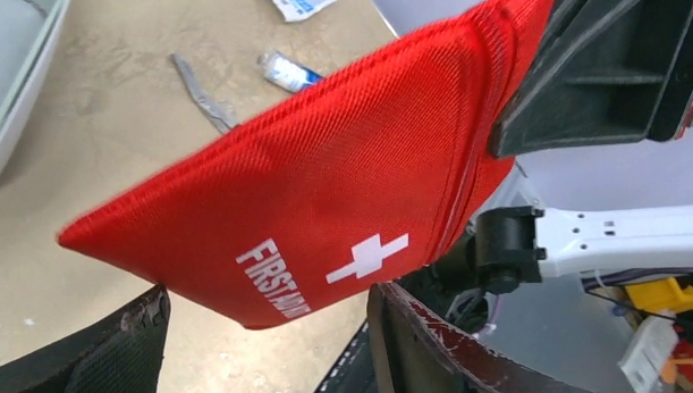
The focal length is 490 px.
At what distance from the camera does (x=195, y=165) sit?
0.10 metres

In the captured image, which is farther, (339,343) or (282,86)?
(282,86)

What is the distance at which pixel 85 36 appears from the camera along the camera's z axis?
1.468ft

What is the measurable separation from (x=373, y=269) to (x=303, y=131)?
90mm

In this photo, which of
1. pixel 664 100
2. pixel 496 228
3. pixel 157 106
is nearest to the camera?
pixel 664 100

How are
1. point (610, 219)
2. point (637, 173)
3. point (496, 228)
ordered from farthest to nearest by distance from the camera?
point (637, 173)
point (496, 228)
point (610, 219)

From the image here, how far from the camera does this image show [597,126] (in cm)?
19.4

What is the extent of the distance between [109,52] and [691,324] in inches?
41.83

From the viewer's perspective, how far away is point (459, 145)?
0.15 m

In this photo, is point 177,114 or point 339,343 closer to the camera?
point 177,114

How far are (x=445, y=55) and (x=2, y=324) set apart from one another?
38.0cm

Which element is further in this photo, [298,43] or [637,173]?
[637,173]

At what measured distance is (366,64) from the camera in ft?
0.36

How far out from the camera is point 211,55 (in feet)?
1.75

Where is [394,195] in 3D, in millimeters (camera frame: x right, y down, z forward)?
(14, 0, 150)

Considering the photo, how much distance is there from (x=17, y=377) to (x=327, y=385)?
455 mm

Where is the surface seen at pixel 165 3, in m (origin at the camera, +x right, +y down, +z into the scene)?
(-0.197, -0.208, 0.515)

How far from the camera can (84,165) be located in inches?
16.19

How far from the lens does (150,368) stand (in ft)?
0.39

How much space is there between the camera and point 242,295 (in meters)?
0.15

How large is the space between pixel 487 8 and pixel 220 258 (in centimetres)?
9.0

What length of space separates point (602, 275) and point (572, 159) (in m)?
0.21

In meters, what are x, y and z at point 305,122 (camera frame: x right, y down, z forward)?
(-0.009, -0.016, 0.106)
